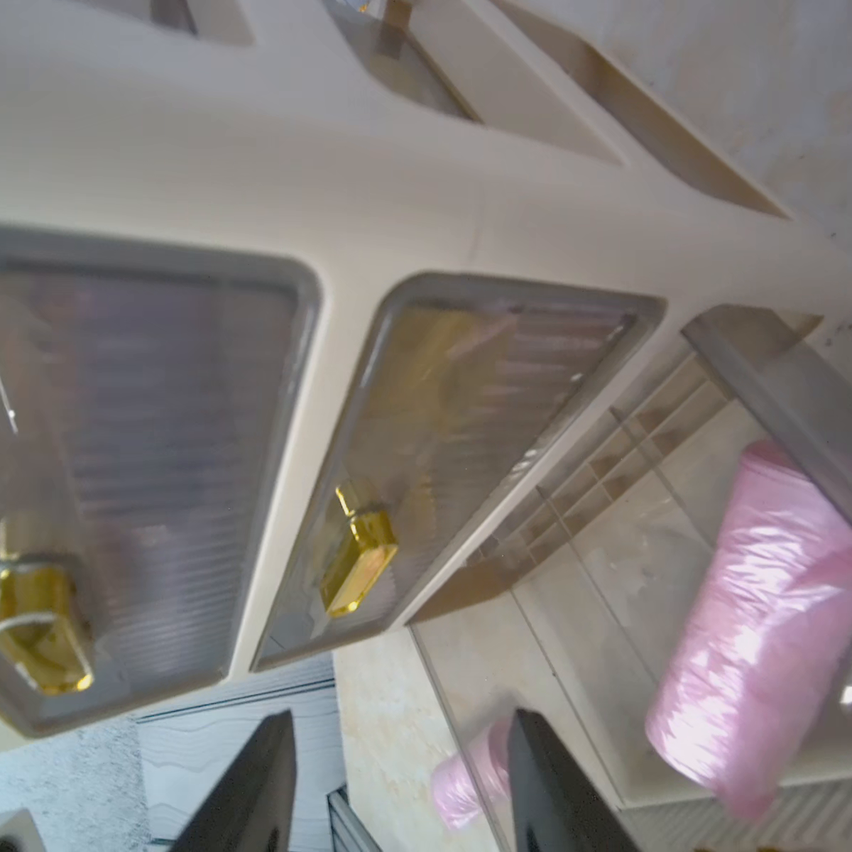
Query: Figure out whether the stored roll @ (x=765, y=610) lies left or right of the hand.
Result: Right.
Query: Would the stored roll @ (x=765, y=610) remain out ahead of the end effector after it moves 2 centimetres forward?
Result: Yes.
